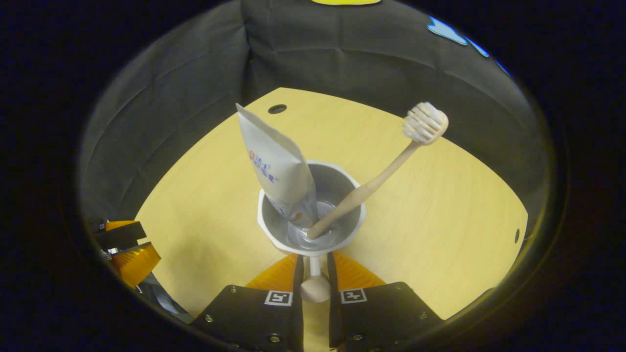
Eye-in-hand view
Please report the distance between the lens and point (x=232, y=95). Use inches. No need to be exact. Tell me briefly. Seen from the camera, point (x=232, y=95) lies at a depth of 29 inches.
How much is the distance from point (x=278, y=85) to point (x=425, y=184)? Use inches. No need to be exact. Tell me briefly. The distance from point (x=278, y=85) to point (x=425, y=184) is 31 inches.
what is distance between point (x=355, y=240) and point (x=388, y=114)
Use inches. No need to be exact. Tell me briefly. The real-world distance between point (x=355, y=240) and point (x=388, y=114) is approximately 13 inches.
